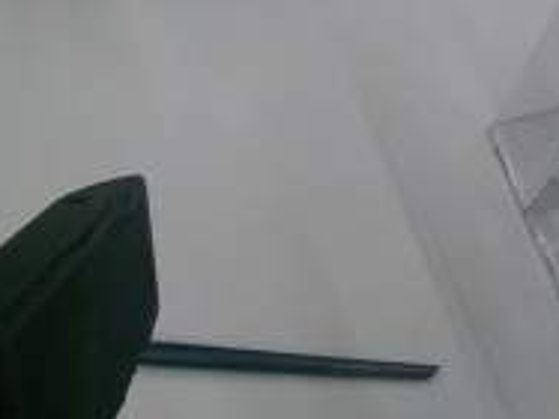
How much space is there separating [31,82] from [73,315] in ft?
0.725

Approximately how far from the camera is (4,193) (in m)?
0.253

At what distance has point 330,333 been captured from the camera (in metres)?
0.234

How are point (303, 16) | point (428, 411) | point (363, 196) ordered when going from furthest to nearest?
point (303, 16) → point (363, 196) → point (428, 411)

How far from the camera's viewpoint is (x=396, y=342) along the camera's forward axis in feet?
0.764

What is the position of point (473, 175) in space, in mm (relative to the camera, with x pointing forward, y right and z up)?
(259, 80, 14)

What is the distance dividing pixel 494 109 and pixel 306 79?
8.3cm

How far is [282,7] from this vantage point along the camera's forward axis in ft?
0.954

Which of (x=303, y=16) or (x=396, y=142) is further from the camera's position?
(x=303, y=16)

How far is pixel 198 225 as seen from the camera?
0.817ft

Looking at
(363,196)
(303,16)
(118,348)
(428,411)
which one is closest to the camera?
(118,348)

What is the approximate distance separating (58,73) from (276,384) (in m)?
0.152

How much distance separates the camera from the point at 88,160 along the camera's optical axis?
0.259 meters

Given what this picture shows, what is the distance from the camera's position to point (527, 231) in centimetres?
25.0

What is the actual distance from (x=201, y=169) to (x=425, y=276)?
96mm

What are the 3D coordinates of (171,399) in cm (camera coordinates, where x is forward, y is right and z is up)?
(22.5, -3.4, -6.2)

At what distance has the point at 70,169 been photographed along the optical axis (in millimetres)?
257

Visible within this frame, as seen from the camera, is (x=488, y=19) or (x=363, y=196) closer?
(x=363, y=196)

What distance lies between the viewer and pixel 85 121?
0.265 metres

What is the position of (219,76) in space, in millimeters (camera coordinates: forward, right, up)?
(276, -24, 56)

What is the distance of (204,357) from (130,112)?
104 mm

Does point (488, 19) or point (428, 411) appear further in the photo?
point (488, 19)

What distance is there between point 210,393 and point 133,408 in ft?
0.081
